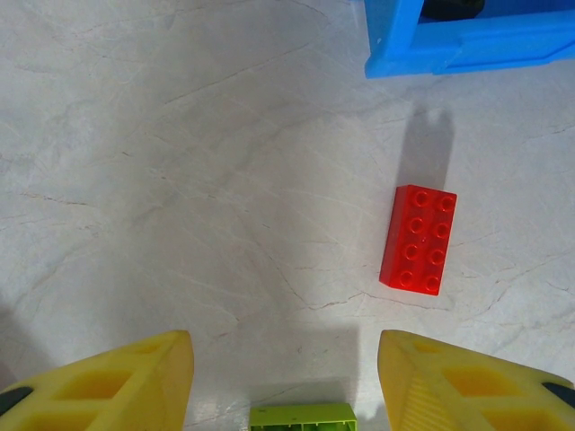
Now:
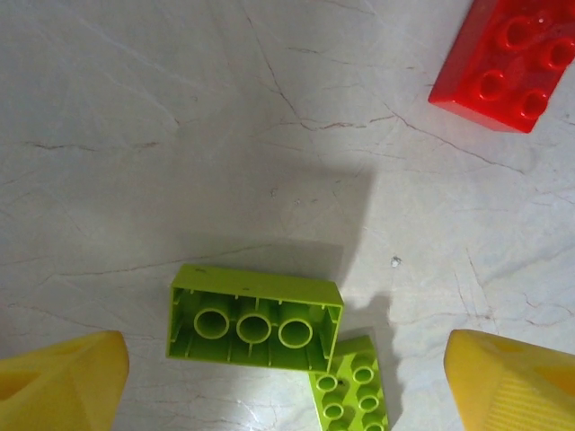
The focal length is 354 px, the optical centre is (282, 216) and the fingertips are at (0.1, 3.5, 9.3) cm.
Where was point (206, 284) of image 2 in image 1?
[268, 420]
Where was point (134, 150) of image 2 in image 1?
[213, 340]
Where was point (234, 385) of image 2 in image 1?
out of view
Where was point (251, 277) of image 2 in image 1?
[295, 410]
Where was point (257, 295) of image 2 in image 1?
[302, 422]
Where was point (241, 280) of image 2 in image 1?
[289, 413]
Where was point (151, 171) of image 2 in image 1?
[224, 351]
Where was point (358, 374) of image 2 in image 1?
out of view
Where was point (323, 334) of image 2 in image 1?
out of view
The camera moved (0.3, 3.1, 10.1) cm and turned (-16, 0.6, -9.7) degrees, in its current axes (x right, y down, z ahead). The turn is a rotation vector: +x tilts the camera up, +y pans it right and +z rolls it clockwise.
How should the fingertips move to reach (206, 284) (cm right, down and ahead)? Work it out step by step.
In image 1: (268, 420)
Lens distortion: small
Corrected for the turn = (268, 420) rotated by (16, -0.6, 9.7) degrees = (243, 300)
Shift in x = 243 − 206 = 37 px
Pixels from centre = 243 − 282 = -39 px
Depth = (focal length × move right − pixels from centre × move ahead) ÷ shift = (354 × 0.3 − (-39) × 10.1) ÷ 37 = (106.2 − (-393.9)) ÷ 37 = 500.1 ÷ 37 = 13.5 cm
Right of the camera = (x − centre x) × depth ÷ focal length = (206 − 282) × 13.5 ÷ 354 = -2.9 cm
Down from the camera = (y − centre y) × depth ÷ focal length = (284 − 216) × 13.5 ÷ 354 = 2.6 cm
Offset = (right, down, depth) − fingertips = (-2.9, 2.6, 13.5) − (0.1, 3.5, 9.3) = (-3.0, -0.9, 4.2) cm
Between the fingers? no
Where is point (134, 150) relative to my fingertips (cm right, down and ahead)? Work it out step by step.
In image 1: (213, 340)
Lens distortion: small
Corrected for the turn = (213, 340) rotated by (16, -0.6, 9.7) degrees = (202, 224)
Shift in y = 224 − 150 = 74 px
Pixels from centre = 224 − 216 = 8 px
Depth = (focal length × move down − pixels from centre × move ahead) ÷ shift = (354 × 3.1 − 8 × 10.1) ÷ 74 = (1097.4 − 80.8) ÷ 74 = 1016.6 ÷ 74 = 13.7 cm
Right of the camera = (x − centre x) × depth ÷ focal length = (134 − 282) × 13.7 ÷ 354 = -5.7 cm
Down from the camera = (y − centre y) × depth ÷ focal length = (150 − 216) × 13.7 ÷ 354 = -2.6 cm
Offset = (right, down, depth) − fingertips = (-5.7, -2.6, 13.7) − (0.1, 3.5, 9.3) = (-5.8, -6.1, 4.4) cm
Between the fingers? no
